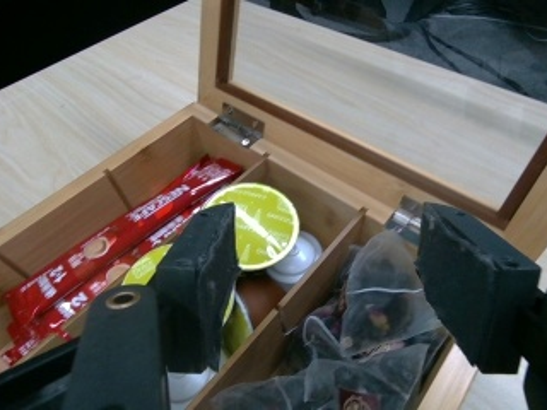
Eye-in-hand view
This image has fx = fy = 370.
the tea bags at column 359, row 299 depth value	0.167 m
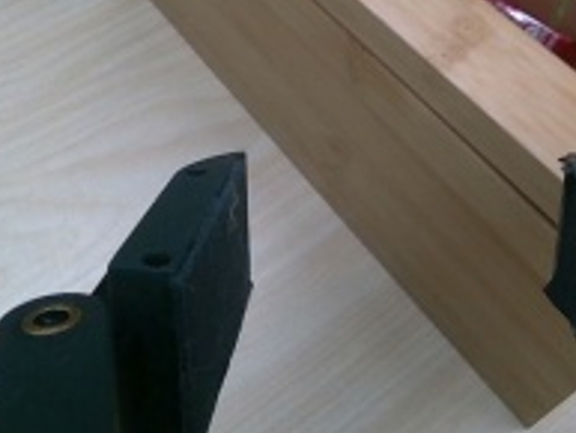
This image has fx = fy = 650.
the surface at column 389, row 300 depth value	0.195 m
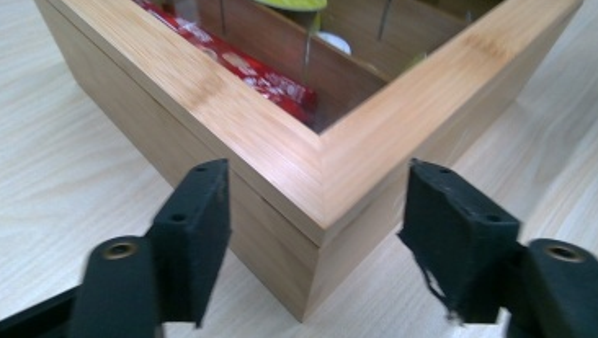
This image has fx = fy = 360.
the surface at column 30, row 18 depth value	0.301 m
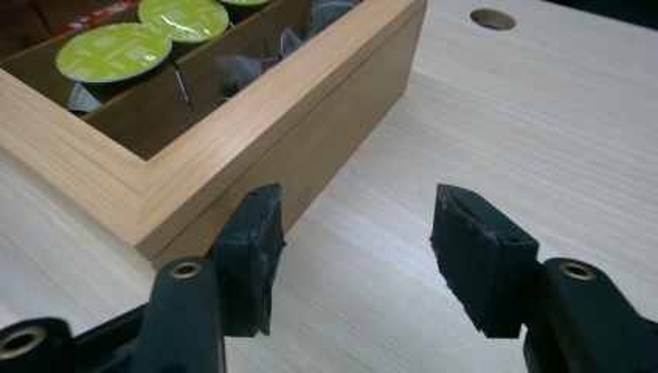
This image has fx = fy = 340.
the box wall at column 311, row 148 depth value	0.176 m
